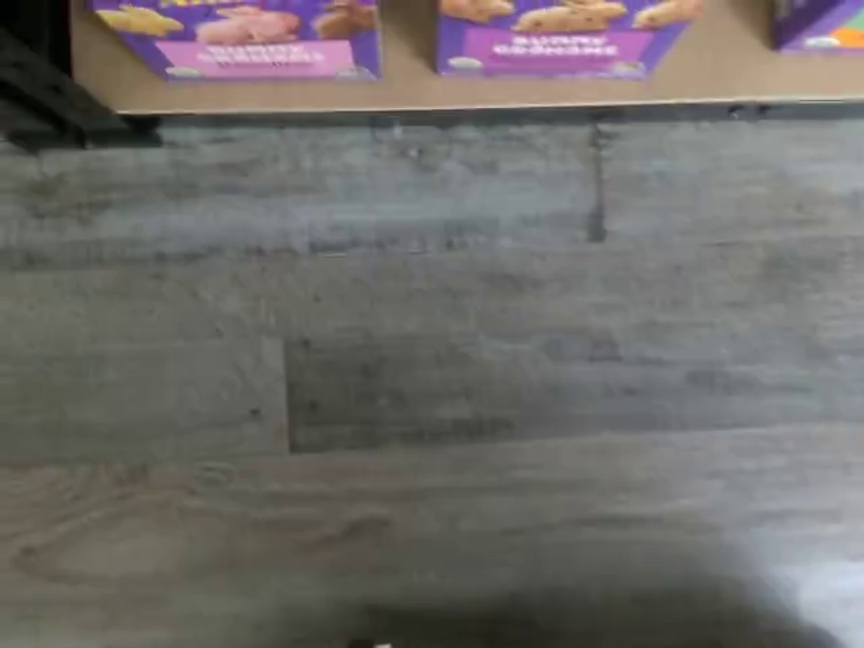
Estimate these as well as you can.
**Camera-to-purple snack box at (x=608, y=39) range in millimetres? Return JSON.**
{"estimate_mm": 463}

